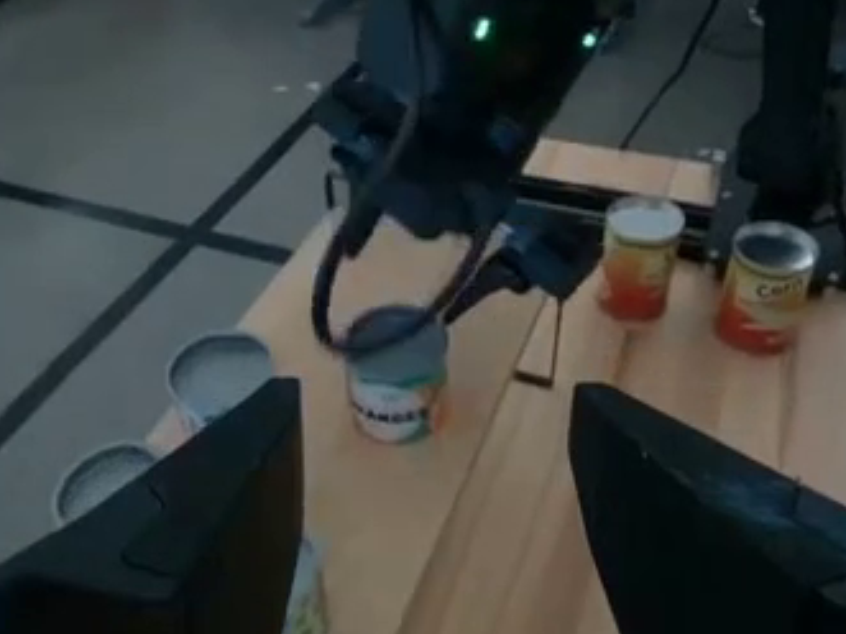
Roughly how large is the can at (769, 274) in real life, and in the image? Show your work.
True size ≈ 11.7 cm
Opposite edges: (751, 352), (782, 223)
Apparent size = √((782 - 751)² + (352 - 223)²) = 133 px
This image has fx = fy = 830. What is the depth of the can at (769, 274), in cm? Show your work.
Distance = focal length · true size / apparent size = 830 · 11.7 / 133 = 73.0 cm
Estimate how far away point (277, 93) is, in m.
3.13
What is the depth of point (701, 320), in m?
0.78
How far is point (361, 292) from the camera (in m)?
0.61
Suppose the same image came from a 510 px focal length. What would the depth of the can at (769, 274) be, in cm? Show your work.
Distance = focal length · true size / apparent size = 510 · 11.7 / 133 = 44.9 cm
